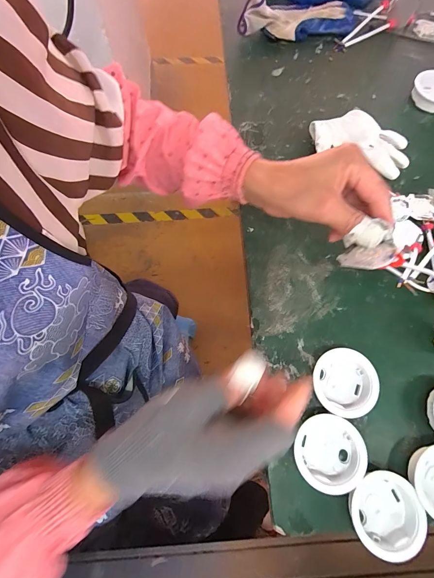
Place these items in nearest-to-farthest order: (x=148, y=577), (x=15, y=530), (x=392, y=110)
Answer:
(x=15, y=530) < (x=148, y=577) < (x=392, y=110)

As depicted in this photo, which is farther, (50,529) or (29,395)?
(29,395)

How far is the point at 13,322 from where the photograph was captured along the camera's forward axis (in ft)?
0.624

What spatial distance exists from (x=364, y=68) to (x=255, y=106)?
0.215 m

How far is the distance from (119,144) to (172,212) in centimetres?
95.7

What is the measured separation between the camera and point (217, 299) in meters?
1.146

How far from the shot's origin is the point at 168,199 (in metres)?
1.214

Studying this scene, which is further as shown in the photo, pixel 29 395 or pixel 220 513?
pixel 220 513

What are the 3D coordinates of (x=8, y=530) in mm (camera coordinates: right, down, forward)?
(-132, 154, 181)

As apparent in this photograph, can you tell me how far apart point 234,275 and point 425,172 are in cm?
77.2

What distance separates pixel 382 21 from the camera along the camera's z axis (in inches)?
20.38

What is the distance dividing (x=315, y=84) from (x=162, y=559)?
72.9 centimetres

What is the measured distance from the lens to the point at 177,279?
1.191 metres

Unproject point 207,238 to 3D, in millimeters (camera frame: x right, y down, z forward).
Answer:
(-43, -214, 1198)

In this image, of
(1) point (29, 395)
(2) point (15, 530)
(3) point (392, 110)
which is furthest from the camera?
(3) point (392, 110)

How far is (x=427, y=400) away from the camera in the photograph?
1.076 ft

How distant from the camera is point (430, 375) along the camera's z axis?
1.122 ft

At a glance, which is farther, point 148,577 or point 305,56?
point 305,56

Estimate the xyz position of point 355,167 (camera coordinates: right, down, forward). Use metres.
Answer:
(0.121, -0.106, 0.248)

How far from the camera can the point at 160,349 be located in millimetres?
432

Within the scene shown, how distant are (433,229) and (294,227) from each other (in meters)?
0.185

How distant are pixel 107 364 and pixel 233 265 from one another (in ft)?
2.747

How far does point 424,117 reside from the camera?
1.521 ft
